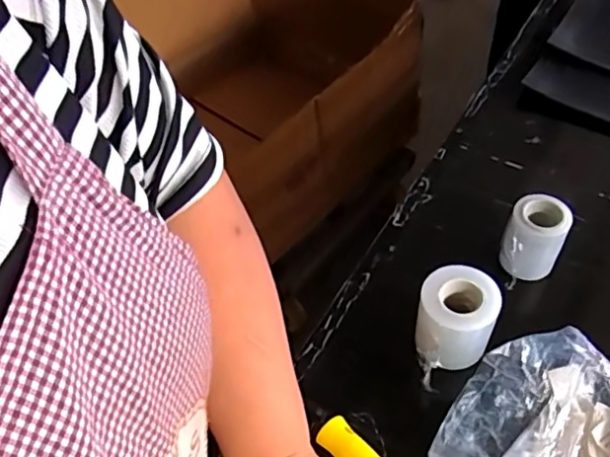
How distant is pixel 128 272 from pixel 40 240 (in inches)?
1.81

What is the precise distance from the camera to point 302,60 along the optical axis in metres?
1.829

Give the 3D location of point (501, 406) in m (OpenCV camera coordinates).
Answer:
(0.159, 0.144, 0.436)

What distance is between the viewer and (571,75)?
71.2 cm

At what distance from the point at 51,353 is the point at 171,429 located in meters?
0.081

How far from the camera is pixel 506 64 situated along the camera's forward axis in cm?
76.4

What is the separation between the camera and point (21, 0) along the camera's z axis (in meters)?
0.253

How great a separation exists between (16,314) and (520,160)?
22.51 inches

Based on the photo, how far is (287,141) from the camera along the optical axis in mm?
1213

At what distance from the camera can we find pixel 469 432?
16.82 inches

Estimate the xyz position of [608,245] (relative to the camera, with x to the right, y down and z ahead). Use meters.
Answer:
(0.321, 0.019, 0.584)

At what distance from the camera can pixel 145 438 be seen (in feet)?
0.815

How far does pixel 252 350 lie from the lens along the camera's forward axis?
0.379 metres

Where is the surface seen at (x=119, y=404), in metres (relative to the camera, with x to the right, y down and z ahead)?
(-0.075, 0.074, 0.237)

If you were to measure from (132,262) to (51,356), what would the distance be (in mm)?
59

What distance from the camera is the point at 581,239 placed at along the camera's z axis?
1.941 feet

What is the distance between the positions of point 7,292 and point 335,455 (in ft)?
0.951
